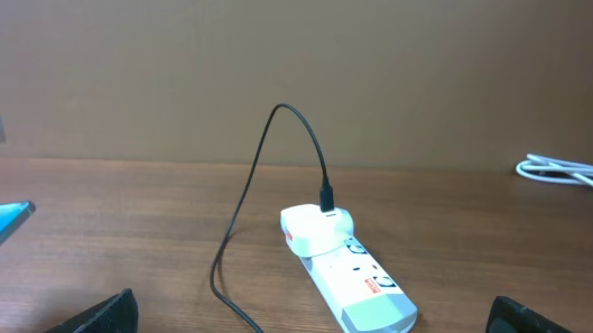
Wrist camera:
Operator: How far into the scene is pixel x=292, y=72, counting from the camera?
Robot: 59.4 centimetres
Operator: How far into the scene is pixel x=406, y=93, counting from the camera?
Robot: 58.8 centimetres
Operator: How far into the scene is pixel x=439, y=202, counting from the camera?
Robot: 52.5 centimetres
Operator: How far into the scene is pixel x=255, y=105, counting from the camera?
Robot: 62.4 centimetres
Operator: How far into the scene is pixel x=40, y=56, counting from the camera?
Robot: 62.7 centimetres
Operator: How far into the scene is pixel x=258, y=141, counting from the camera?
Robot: 65.2 centimetres
